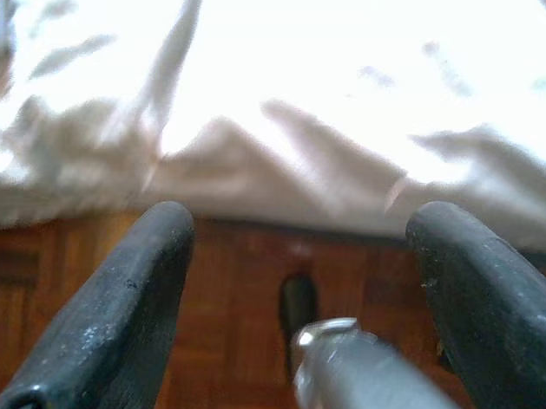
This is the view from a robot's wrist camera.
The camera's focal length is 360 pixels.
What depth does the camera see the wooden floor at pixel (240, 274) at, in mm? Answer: 697
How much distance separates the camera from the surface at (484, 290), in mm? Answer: 67
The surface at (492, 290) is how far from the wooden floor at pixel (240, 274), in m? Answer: 0.653
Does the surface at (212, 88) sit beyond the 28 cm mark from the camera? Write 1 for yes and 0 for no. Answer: 0
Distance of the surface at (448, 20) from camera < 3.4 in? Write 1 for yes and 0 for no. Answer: 0
